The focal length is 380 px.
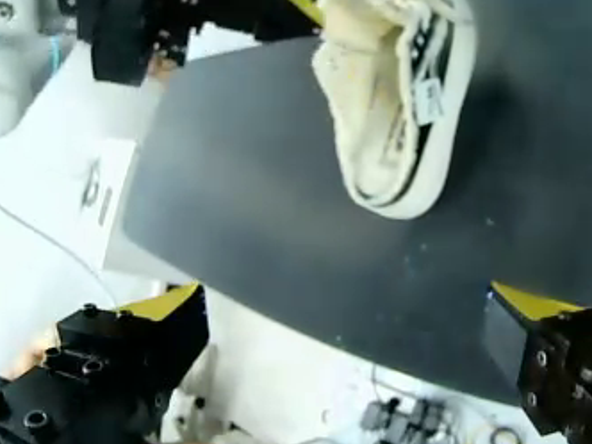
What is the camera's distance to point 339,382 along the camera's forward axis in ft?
3.48

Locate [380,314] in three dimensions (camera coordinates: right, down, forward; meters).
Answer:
(0.072, 0.084, 0.324)

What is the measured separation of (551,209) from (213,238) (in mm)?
411

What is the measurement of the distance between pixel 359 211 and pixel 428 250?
0.273 ft

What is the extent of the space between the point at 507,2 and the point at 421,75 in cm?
14.9

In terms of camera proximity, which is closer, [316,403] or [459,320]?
[459,320]

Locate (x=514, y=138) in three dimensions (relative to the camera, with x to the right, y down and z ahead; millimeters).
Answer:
(179, -65, 268)

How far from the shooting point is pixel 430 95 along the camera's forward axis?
0.28 meters

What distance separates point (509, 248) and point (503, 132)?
0.10 meters

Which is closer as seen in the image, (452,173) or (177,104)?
(452,173)

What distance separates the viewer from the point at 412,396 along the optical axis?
886 millimetres

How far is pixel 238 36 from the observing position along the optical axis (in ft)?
1.77

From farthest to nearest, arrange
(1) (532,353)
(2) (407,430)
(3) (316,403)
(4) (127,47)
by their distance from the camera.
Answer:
1. (3) (316,403)
2. (2) (407,430)
3. (4) (127,47)
4. (1) (532,353)

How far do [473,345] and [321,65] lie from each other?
0.26 meters

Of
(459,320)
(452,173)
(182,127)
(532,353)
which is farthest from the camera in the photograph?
(182,127)

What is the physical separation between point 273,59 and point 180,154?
23.6cm

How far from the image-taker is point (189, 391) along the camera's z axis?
5.466 ft

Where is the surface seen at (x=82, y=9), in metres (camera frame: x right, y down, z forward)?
(-0.142, -0.125, 0.185)

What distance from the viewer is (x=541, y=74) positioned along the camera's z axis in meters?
0.26

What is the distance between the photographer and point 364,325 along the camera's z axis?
1.088 ft

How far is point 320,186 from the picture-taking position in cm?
40.2

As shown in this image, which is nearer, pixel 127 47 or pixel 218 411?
pixel 127 47

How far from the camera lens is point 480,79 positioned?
0.974 ft
